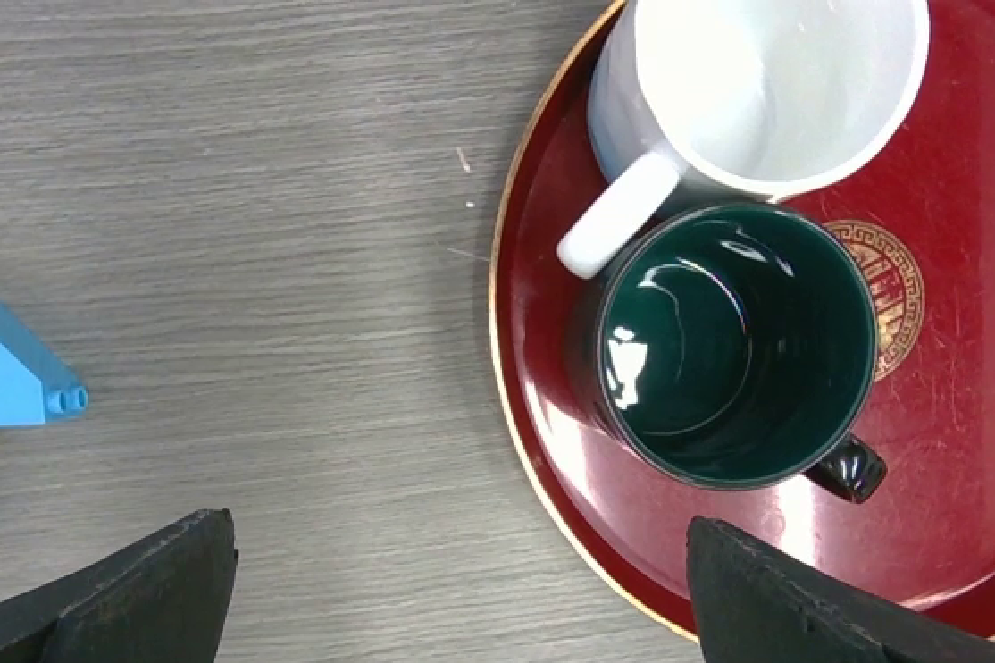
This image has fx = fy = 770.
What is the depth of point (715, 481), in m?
0.24
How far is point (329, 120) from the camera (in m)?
0.30
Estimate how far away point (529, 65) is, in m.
0.31
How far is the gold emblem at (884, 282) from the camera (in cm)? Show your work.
Real span ≈ 5.9 cm
Edges: (864, 222), (908, 355)
Span in the image = √((908 - 864)² + (355 - 222)²) = 140 px
Distance = focal length · real span / span in the image = 770 · 5.9 / 140 = 32.5 cm
